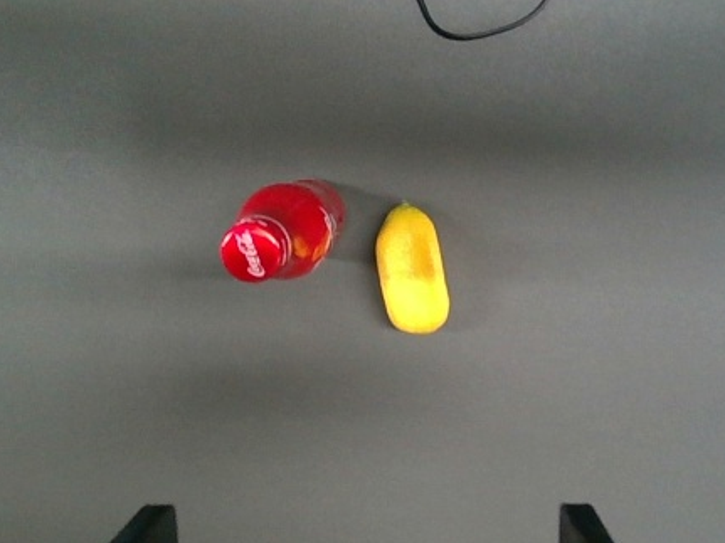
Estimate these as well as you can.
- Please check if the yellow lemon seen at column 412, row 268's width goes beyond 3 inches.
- No.
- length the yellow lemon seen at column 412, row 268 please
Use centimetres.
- Roughly 8.5 centimetres at its longest.
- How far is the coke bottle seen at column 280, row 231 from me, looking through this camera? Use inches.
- Around 11.2 inches.
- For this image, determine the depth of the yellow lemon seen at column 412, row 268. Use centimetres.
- The camera is 41.5 centimetres from the yellow lemon seen at column 412, row 268.
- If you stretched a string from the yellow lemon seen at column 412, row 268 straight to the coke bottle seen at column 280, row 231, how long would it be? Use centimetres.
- I'd say 14.4 centimetres.
